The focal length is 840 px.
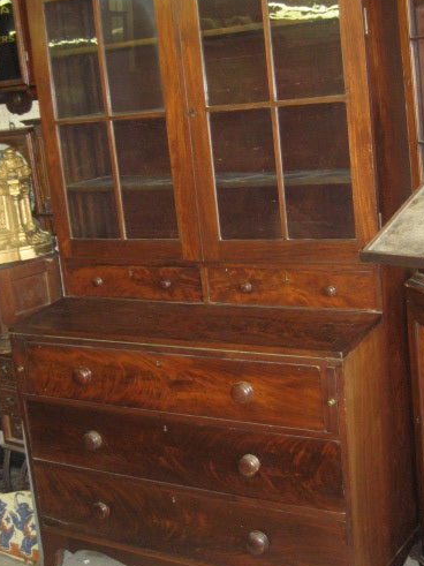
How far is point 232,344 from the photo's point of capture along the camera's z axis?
7.88 feet

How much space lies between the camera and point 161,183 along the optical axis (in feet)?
9.03

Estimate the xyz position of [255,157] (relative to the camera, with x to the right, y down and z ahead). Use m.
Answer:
(0.13, -0.39, 2.58)

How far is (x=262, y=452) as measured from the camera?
2429 millimetres

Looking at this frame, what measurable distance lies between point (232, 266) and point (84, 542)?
1087mm

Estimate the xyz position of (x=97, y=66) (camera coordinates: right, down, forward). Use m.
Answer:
(-0.38, -0.71, 2.76)

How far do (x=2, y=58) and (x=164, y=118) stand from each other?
2.95 ft

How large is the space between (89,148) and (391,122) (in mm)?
1025

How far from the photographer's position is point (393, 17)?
2.51 m

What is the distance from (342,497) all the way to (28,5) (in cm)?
188

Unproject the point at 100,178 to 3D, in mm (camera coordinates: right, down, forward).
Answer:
(-380, -358, 2876)

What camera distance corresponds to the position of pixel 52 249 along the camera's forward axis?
3.18 meters

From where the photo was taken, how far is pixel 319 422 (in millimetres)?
2311

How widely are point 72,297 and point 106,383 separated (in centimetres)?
49

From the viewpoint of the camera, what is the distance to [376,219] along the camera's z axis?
243cm

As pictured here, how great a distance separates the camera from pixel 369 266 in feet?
8.12

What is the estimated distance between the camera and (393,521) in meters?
2.63

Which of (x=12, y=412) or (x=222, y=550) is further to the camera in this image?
(x=12, y=412)

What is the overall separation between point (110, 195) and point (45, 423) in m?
0.80

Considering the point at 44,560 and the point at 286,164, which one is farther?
the point at 44,560
